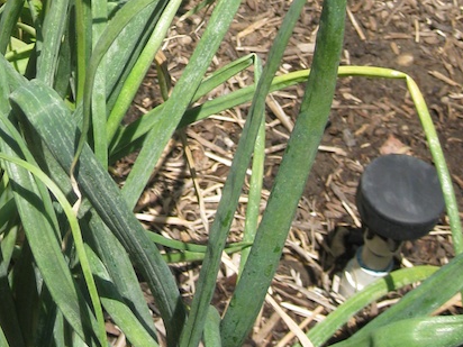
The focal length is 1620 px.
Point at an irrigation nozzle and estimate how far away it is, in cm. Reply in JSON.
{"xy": [389, 216], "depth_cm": 87.5}
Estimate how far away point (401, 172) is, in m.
0.893
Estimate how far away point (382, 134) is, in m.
1.034
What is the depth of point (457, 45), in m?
1.093
